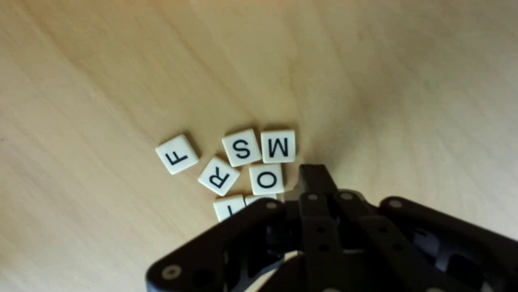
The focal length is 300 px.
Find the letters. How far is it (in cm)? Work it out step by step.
Pixel: (219, 176)
Edge pixels: (205, 167), (232, 185)
Apparent size = √((232 - 205)² + (185 - 167)²) = 32 px
Real size ≈ 1.9 cm
Distance from the camera = focal length × real size / apparent size = 300 × 1.9 / 32 = 17.8 cm
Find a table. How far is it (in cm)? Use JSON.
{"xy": [81, 226], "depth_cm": 19.2}
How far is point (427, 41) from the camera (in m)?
0.147
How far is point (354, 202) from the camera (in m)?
0.124
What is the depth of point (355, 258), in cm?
9.3
